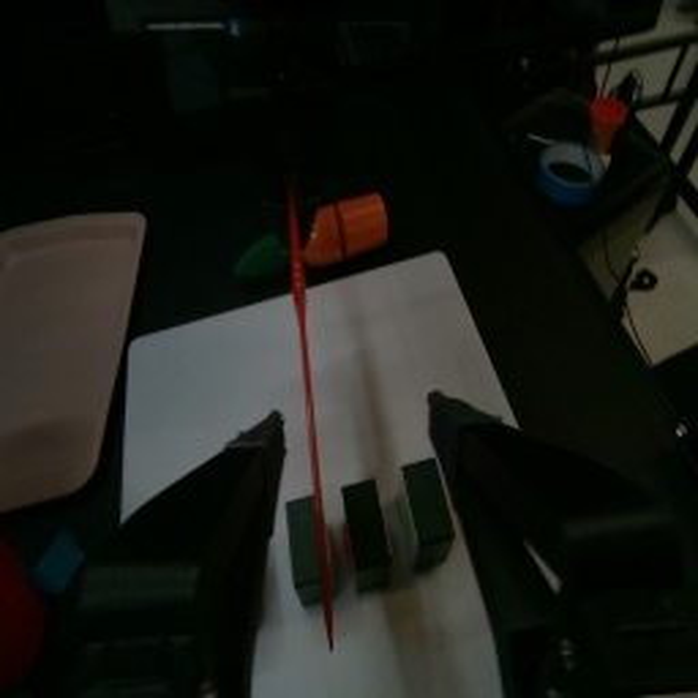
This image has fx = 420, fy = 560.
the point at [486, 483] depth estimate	100 mm
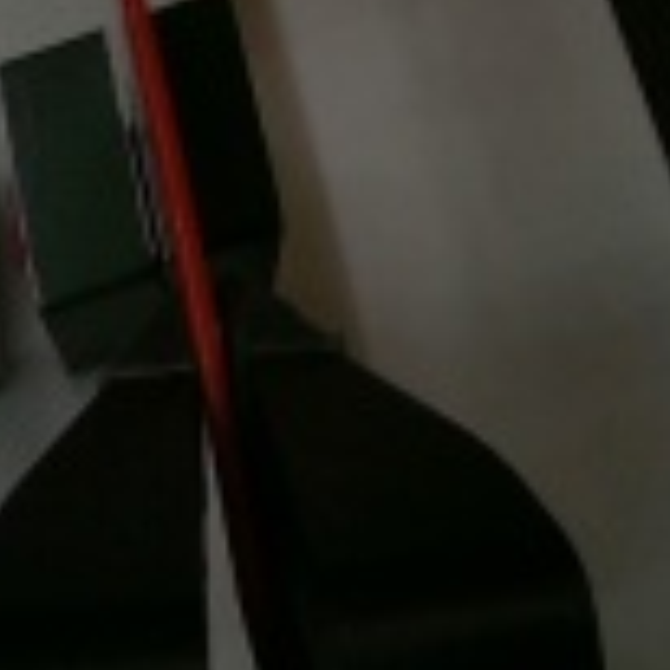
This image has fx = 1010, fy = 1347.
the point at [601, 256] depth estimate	211 mm
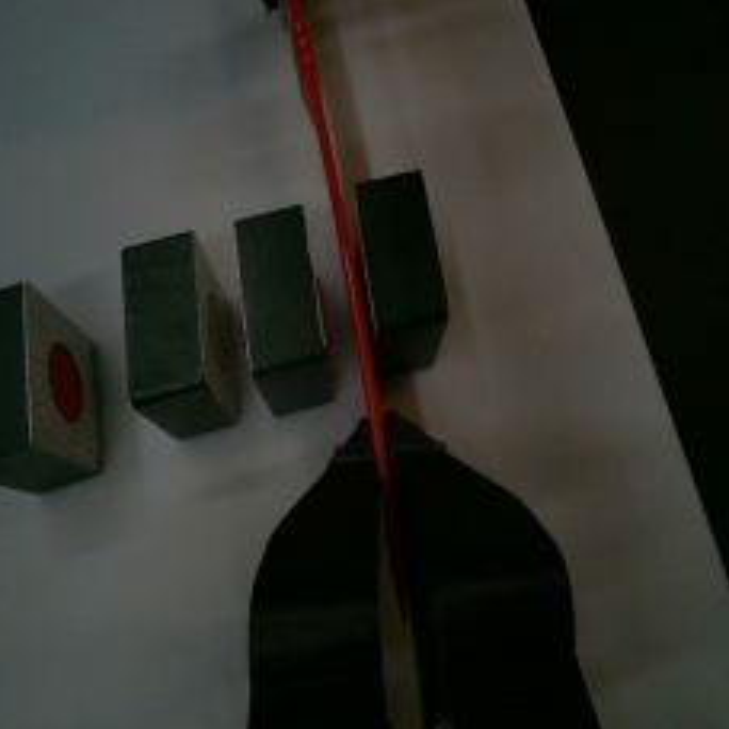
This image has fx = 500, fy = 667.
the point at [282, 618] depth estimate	71 mm
